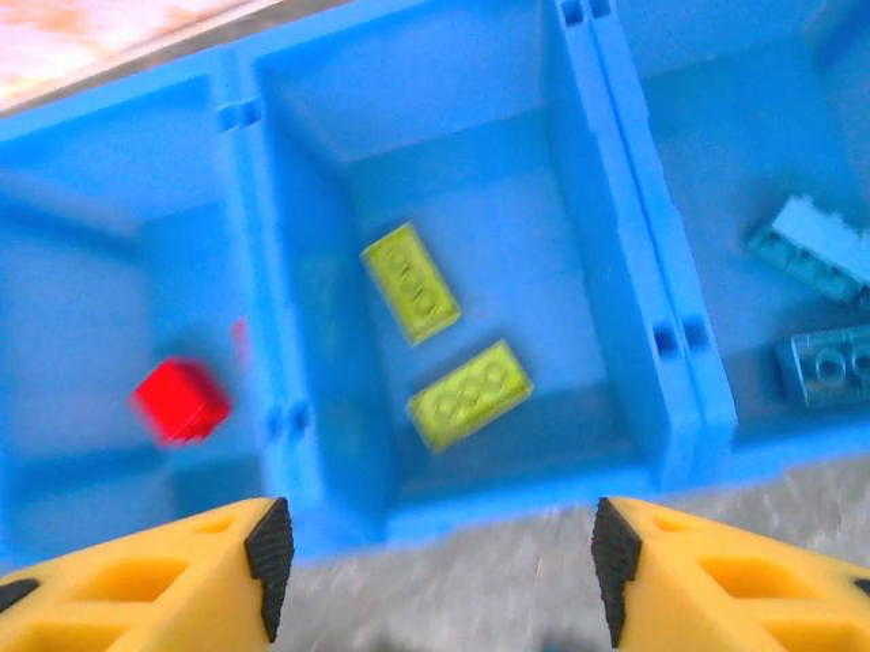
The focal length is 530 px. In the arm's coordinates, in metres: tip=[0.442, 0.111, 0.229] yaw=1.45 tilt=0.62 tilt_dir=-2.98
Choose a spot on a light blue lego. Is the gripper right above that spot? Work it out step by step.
Light blue lego: pixel (810, 243)
Going straight down, the gripper lands at: (513, 434)
Offset right in the picture ≈ 0.148 m
Offset up in the picture ≈ 0.095 m
Picture right, in the arm's axes = (cos(yaw), sin(yaw)) = (cos(1.45), sin(1.45)) = (0.121, 0.993)
Picture up, in the arm's axes = (-sin(yaw), cos(yaw)) = (-0.993, 0.121)
Move = offset right · picture right + offset up · picture up = 0.148 · (0.121, 0.993) + 0.095 · (-0.993, 0.121) = (-0.076, 0.158) m
Goal = tip + move = (0.442, 0.111) + (-0.076, 0.158) = (0.366, 0.269) m
Length of the move = √((-0.076)² + 0.158²) = 0.175 m
Lined up (within 0.02 m)? 0.175 ≥ 0.02, so no
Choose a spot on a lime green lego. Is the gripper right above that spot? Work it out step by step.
Lime green lego: pixel (491, 383)
Going straight down, the gripper lands at: (513, 434)
Offset right in the picture ≈ -0.012 m
Offset up in the picture ≈ 0.029 m
Picture right, in the arm's axes = (cos(yaw), sin(yaw)) = (cos(1.45), sin(1.45)) = (0.121, 0.993)
Picture up, in the arm's axes = (-sin(yaw), cos(yaw)) = (-0.993, 0.121)
Move = offset right · picture right + offset up · picture up = -0.012 · (0.121, 0.993) + 0.029 · (-0.993, 0.121) = (-0.030, -0.008) m
Goal = tip + move = (0.442, 0.111) + (-0.030, -0.008) = (0.412, 0.103) m
Length of the move = √((-0.030)² + (-0.008)²) = 0.031 m
Lined up (within 0.02 m)? 0.031 ≥ 0.02, so no
